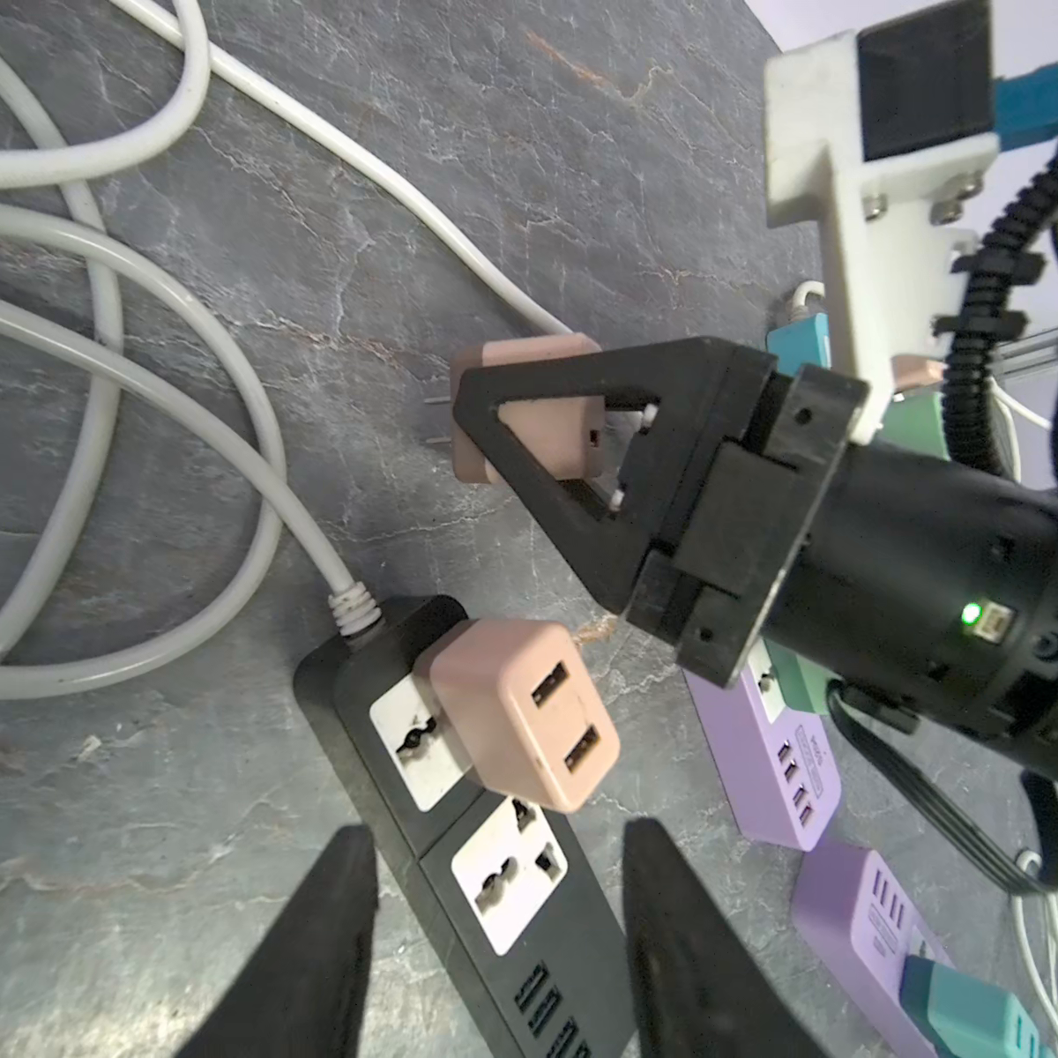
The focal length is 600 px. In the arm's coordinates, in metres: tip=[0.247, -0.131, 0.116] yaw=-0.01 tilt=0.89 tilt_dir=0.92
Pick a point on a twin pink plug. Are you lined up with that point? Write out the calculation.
Twin pink plug: pixel (525, 715)
Spot straight below the gripper: (271, 766)
Error right in the image: about 0.033 m
Error up in the image: about 0.017 m
Image right, in the arm's axes = (cos(yaw), sin(yaw)) = (cos(-0.01), sin(-0.01)) = (1.000, -0.010)
Image up, in the arm's axes = (-sin(yaw), cos(yaw)) = (0.010, 1.000)
Move = error right * image right + error up * image up = 0.033 * (1.000, -0.010) + 0.017 * (0.010, 1.000) = (0.033, 0.017) m
New position = tip + move = (0.247, -0.131) + (0.033, 0.017) = (0.280, -0.114) m
Length of the move = sqrt(0.033^2 + 0.017^2) = 0.037 m
Lined up (within 0.02 m)? 0.037 >= 0.02, so no
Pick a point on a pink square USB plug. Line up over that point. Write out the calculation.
Pink square USB plug: pixel (525, 353)
Spot straight below the gripper: (271, 766)
Error right in the image: about 0.048 m
Error up in the image: about 0.112 m
Image right, in the arm's axes = (cos(yaw), sin(yaw)) = (cos(-0.01), sin(-0.01)) = (1.000, -0.010)
Image up, in the arm's axes = (-sin(yaw), cos(yaw)) = (0.010, 1.000)
Move = error right * image right + error up * image up = 0.048 * (1.000, -0.010) + 0.112 * (0.010, 1.000) = (0.049, 0.112) m
New position = tip + move = (0.247, -0.131) + (0.049, 0.112) = (0.296, -0.019) m
Length of the move = sqrt(0.049^2 + 0.112^2) = 0.122 m
Already lined up (within 0.02 m)? 0.122 >= 0.02, so no
